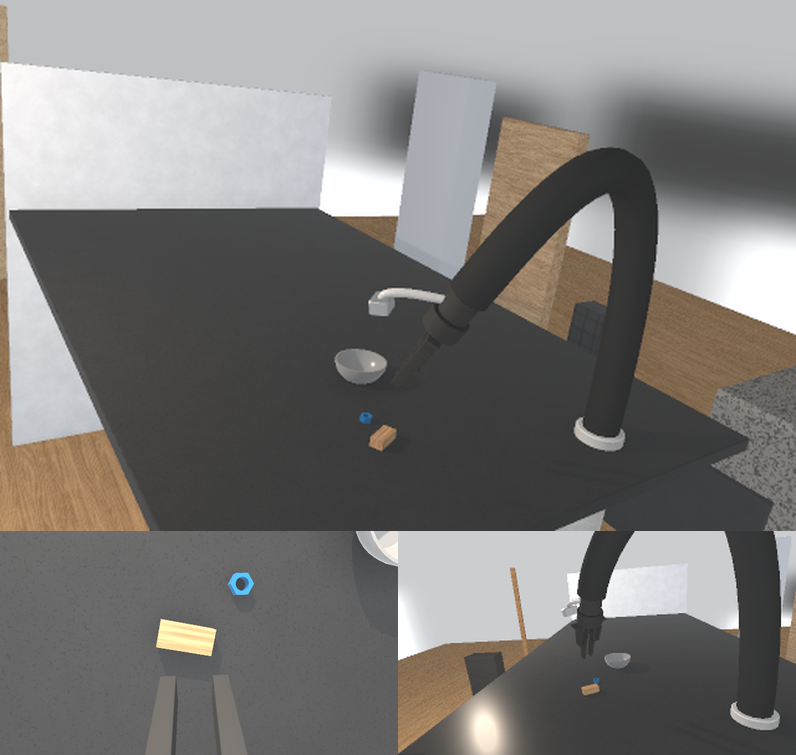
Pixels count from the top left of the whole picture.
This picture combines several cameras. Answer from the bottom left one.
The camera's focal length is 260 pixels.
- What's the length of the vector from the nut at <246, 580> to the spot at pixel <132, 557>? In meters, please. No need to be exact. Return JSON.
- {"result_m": 0.10}
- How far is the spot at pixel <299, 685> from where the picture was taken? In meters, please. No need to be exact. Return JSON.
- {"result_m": 0.27}
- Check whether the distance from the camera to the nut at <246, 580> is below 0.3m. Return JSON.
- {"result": true}
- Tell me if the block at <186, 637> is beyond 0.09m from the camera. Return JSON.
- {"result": true}
